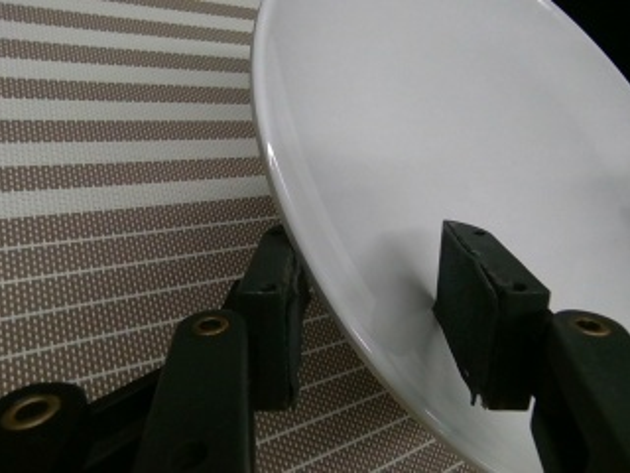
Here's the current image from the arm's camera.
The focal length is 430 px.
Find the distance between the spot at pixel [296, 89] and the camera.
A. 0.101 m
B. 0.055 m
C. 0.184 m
A
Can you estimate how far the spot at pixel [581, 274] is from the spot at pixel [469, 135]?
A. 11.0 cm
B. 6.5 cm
B
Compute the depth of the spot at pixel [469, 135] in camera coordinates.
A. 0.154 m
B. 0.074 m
A
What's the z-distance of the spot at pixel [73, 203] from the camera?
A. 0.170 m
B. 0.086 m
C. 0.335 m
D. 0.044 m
A
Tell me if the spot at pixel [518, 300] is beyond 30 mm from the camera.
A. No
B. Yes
B
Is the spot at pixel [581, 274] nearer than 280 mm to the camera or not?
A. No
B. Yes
B
